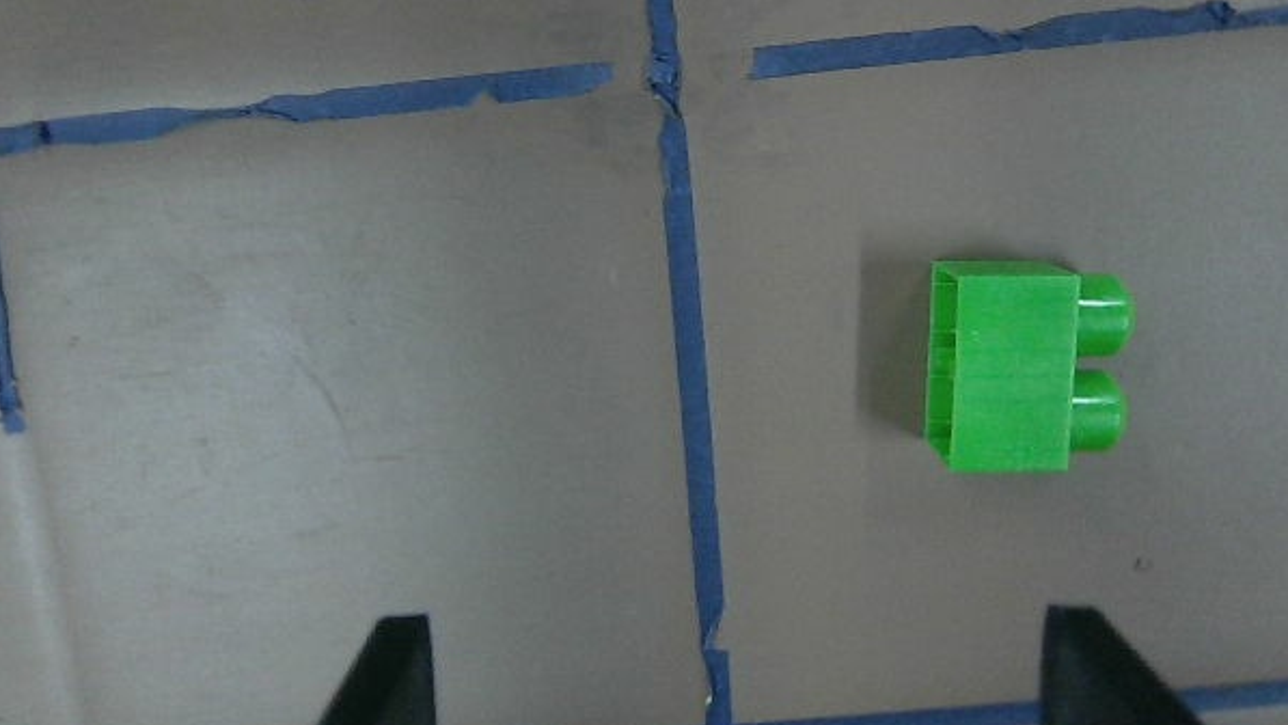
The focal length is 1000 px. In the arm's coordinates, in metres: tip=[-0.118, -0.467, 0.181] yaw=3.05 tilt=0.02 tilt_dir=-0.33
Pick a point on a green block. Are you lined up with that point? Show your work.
Green block: pixel (1010, 402)
Spot straight below the gripper: (704, 383)
Error right in the image ≈ 0.094 m
Error up in the image ≈ 0.000 m
Image right, in the arm's axes = (cos(yaw), sin(yaw)) = (cos(3.05), sin(3.05)) = (-0.996, 0.091)
Image up, in the arm's axes = (-sin(yaw), cos(yaw)) = (-0.091, -0.996)
Move = error right * image right + error up * image up = 0.094 * (-0.996, 0.091) + 0.000 * (-0.091, -0.996) = (-0.094, 0.009) m
Goal = tip + move = (-0.118, -0.467) + (-0.094, 0.009) = (-0.212, -0.458) m
Length of the move = sqrt((-0.094)^2 + 0.009^2) = 0.094 m
Lined up (within 0.02 m)? 0.094 >= 0.02, so no
